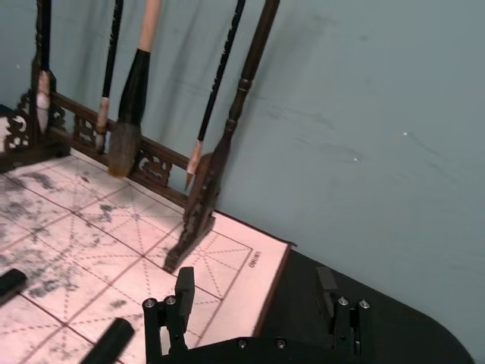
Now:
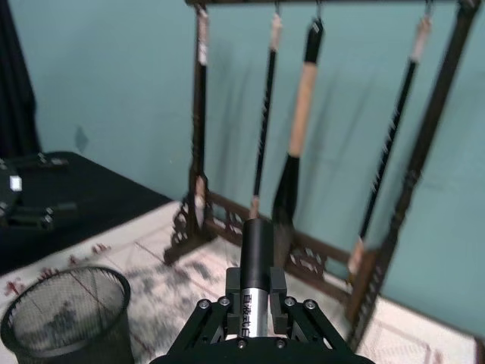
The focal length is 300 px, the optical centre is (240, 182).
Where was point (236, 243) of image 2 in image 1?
[84, 151]
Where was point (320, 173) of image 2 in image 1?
[181, 95]
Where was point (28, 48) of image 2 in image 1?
out of view
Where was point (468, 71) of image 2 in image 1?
[306, 14]
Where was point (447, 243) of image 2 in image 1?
[277, 165]
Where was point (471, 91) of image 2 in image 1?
[306, 32]
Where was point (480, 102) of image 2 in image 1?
[311, 43]
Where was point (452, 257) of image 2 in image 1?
[279, 178]
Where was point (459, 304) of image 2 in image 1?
[280, 218]
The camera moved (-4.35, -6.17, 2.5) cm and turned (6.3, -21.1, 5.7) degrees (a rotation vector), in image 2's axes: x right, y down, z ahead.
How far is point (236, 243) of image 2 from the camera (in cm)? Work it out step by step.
Same point in image 1: (84, 151)
Lens distortion: small
Corrected for the turn = (84, 151) rotated by (-6.3, 21.1, -5.7) degrees = (206, 195)
Disparity in y = 195 - 243 = -48 px
Pixels from centre = 195 - 182 = 13 px
Depth = (focal length · move down - pixels from centre · move ahead) / disparity = (300 · (-6.17) - 13 · 2.5) / (-48) = (-1851 - 32.5) / (-48) = -1883.5 / (-48) = 39.2 cm
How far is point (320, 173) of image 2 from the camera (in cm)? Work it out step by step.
Same point in image 1: (181, 95)
Lens distortion: small
Corrected for the turn = (181, 95) rotated by (-6.3, 21.1, -5.7) degrees = (286, 131)
Disparity in y = 131 - 173 = -42 px
Pixels from centre = 131 - 182 = -51 px
Depth = (focal length · move down - pixels from centre · move ahead) / disparity = (300 · (-6.17) - (-51) · 2.5) / (-42) = (-1851 - (-127.5)) / (-42) = -1723.5 / (-42) = 41.0 cm
